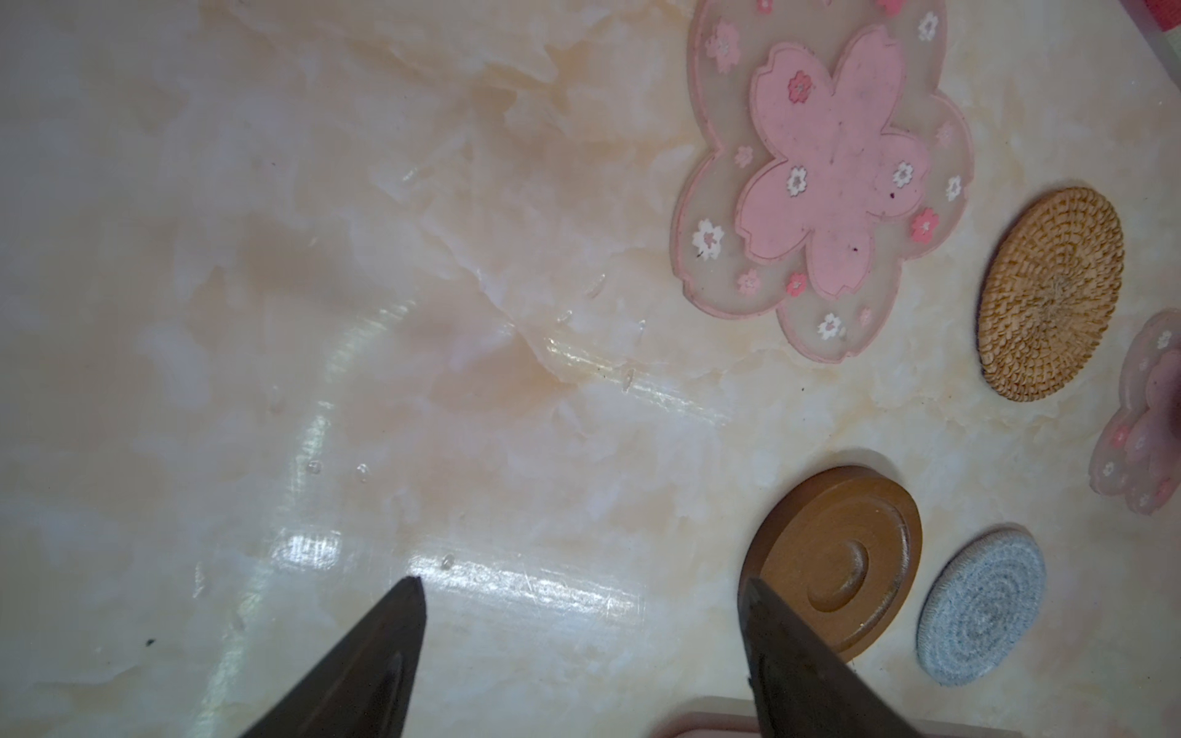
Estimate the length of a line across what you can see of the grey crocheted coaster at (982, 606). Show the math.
Real size ≈ 10.6 cm
Edges: (927, 671), (1033, 540)
Size in pixels = √((1033 − 927)² + (671 − 540)²) = 169 px
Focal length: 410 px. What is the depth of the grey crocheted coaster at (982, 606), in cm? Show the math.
Distance from the camera = focal length × real size ÷ size in pixels = 410 × 10.6 ÷ 169 = 25.7 cm
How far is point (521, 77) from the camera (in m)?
0.136
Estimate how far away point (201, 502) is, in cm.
13.4
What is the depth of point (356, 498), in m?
0.148
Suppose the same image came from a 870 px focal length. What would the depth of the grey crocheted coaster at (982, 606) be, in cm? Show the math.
Distance from the camera = focal length × real size ÷ size in pixels = 870 × 10.6 ÷ 169 = 54.6 cm
